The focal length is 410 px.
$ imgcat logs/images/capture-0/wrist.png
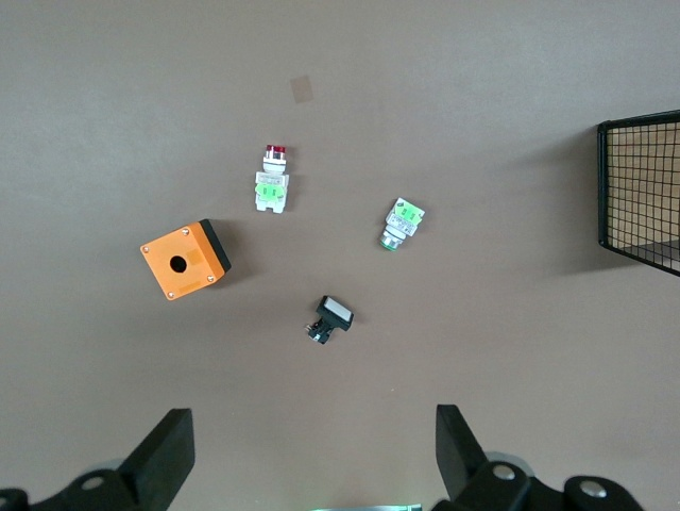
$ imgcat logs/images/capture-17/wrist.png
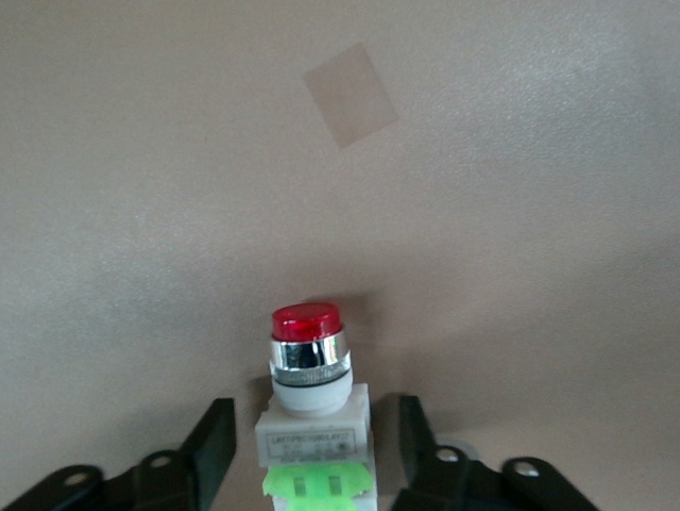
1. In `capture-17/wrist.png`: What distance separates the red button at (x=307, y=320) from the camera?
It's 135 mm away.
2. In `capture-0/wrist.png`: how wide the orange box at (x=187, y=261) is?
85 mm or so.
